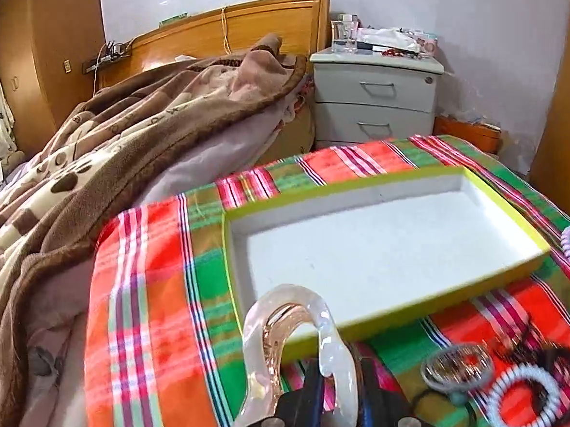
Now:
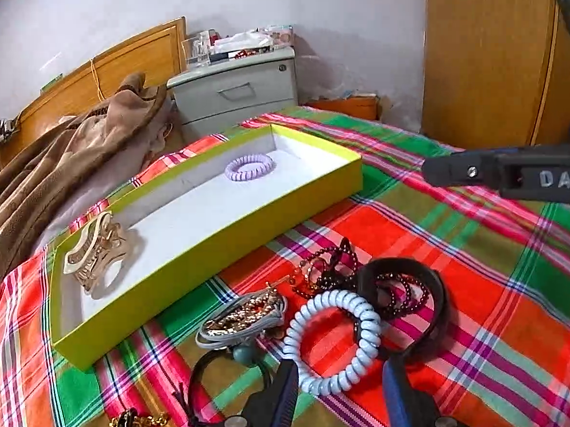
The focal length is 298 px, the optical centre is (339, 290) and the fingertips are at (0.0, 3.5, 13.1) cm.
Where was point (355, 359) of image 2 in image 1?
[540, 421]
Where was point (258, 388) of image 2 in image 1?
[464, 424]
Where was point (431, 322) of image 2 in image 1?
out of view
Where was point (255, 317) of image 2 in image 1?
[473, 371]
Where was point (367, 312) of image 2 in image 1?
[553, 389]
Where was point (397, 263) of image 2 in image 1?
[566, 350]
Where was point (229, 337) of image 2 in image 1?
[457, 385]
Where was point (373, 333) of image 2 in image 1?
[556, 406]
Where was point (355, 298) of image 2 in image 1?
[547, 376]
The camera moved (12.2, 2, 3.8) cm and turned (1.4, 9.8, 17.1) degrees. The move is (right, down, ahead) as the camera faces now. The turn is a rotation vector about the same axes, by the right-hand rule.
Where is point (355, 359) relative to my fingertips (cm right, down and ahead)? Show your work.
In image 1: (540, 421)
Lens distortion: too large to triangulate
Depth ~ 13.5 cm
Right of the camera = (x - centre x) * depth / focal length = (355 - 339) * 13.5 / 298 = 0.7 cm
Down from the camera = (y - centre y) * depth / focal length = (359 - 290) * 13.5 / 298 = 3.1 cm
From the fingertips = (right, down, depth) - fingertips = (0.7, 3.1, 13.5) - (0.0, 3.5, 13.1) = (0.7, -0.4, 0.4) cm
Between the fingers? maybe
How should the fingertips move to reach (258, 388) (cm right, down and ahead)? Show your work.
In image 1: (464, 424)
Lens distortion: too large to triangulate
Depth ~ 14.8 cm
Right of the camera ~ -4.3 cm
Down from the camera ~ 5.2 cm
From the fingertips = (right, down, depth) - fingertips = (-4.3, 5.2, 14.8) - (0.0, 3.5, 13.1) = (-4.3, 1.7, 1.7) cm
Between the fingers? no
